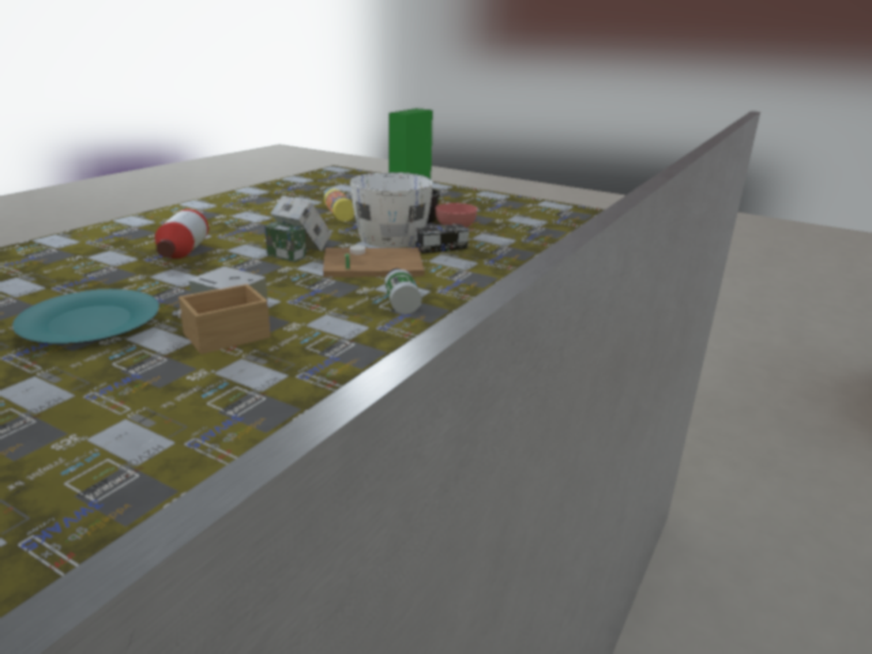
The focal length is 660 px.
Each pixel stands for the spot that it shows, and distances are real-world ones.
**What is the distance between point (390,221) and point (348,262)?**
Approx. 16.6 cm

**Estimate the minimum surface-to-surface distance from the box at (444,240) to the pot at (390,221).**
Approx. 1.0 cm

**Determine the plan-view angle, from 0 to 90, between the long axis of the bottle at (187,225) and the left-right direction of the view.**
Approx. 89 degrees

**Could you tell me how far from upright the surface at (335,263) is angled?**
Approx. 90 degrees

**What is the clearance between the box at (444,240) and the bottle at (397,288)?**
Approx. 18.5 cm

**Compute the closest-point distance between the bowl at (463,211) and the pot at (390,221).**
Approx. 5.1 cm

